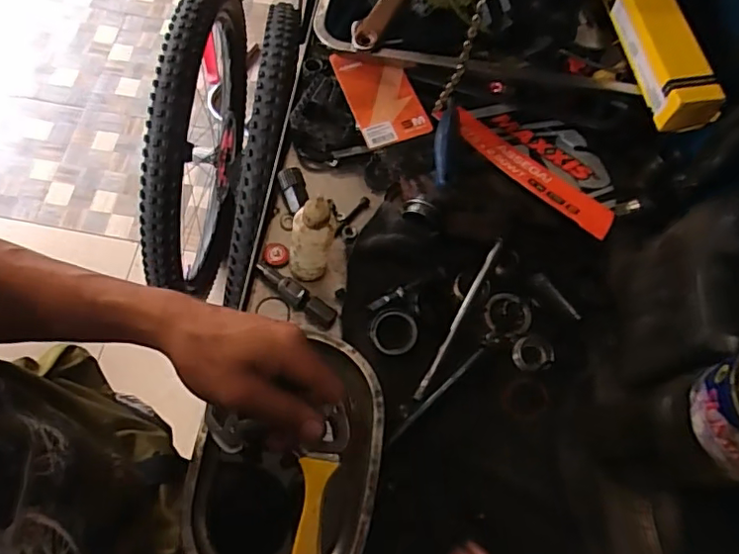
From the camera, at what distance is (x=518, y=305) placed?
1.891 feet

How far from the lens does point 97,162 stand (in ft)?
5.07

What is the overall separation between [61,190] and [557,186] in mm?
1415

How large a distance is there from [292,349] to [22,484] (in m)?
0.17

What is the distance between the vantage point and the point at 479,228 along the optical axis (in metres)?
0.58

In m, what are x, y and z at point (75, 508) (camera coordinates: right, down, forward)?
(-0.175, 0.137, 0.327)

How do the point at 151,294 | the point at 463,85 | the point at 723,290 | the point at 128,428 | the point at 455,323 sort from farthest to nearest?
the point at 463,85
the point at 455,323
the point at 128,428
the point at 723,290
the point at 151,294

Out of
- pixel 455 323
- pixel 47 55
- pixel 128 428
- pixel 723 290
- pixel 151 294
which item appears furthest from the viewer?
pixel 47 55

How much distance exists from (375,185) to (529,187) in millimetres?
159

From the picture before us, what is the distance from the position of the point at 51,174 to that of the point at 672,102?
1535 millimetres

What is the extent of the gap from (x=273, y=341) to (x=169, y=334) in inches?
2.65

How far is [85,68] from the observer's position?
168.3 centimetres

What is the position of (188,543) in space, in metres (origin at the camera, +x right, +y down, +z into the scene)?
(-0.147, 0.213, 0.453)

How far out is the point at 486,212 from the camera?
585 mm

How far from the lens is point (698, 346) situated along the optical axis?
443mm

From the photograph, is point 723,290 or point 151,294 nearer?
point 151,294

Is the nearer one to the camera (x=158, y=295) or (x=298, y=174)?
(x=158, y=295)

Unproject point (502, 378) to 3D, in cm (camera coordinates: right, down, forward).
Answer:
(12.3, 9.4, 55.3)

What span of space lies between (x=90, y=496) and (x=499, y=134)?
50.5 centimetres

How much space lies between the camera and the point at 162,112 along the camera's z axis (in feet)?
2.74

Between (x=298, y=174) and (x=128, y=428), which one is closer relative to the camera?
(x=128, y=428)

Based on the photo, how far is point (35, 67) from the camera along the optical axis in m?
1.65

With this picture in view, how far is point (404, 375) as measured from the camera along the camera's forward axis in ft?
1.79
